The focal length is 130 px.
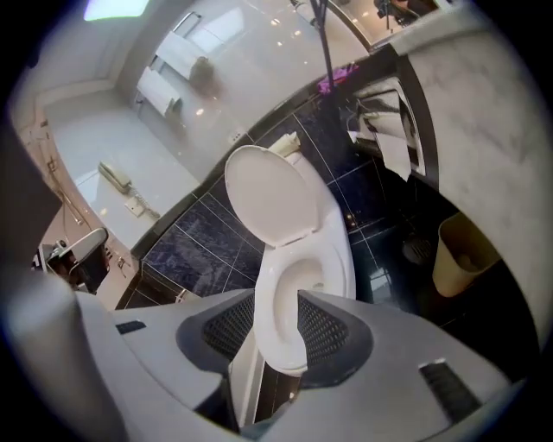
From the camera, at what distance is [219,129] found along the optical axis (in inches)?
21.81

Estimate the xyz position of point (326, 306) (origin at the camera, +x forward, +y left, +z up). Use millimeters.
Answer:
(71, -31, -51)

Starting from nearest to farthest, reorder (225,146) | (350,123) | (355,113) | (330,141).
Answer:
(355,113)
(350,123)
(330,141)
(225,146)

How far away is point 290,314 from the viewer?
48.0 cm

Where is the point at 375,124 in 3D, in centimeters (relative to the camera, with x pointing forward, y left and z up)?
(19.4, -20.5, 21.1)

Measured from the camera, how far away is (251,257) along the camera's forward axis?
903mm

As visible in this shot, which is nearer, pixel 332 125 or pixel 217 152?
pixel 332 125

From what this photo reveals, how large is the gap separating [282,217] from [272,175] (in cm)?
17.9

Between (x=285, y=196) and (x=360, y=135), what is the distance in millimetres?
324

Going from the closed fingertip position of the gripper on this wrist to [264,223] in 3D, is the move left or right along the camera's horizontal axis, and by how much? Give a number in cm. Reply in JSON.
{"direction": "left", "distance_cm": 5.0}

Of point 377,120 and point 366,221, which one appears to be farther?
point 366,221

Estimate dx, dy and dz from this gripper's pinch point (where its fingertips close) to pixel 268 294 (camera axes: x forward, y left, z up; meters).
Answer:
(0.373, 0.029, -0.221)

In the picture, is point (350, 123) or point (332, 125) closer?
point (350, 123)

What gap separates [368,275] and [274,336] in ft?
1.870

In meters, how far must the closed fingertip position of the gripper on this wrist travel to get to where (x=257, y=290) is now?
0.456

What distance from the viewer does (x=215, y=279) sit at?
24.76 inches

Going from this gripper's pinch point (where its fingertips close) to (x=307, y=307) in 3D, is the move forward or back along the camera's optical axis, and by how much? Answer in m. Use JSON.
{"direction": "back", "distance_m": 0.019}

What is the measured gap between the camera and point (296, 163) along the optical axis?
486 mm

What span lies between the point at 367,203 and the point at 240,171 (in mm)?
739

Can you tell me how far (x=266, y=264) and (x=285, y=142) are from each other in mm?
550

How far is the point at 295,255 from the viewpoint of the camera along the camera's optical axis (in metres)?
0.527

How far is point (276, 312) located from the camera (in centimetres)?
44.3

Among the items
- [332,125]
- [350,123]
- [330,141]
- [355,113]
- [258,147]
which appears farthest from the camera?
[330,141]

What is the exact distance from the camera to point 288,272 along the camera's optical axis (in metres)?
0.553

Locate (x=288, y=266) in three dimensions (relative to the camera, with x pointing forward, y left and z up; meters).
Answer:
(0.545, -0.047, -0.176)

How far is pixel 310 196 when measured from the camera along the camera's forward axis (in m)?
0.467

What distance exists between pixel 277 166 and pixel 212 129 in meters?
0.459
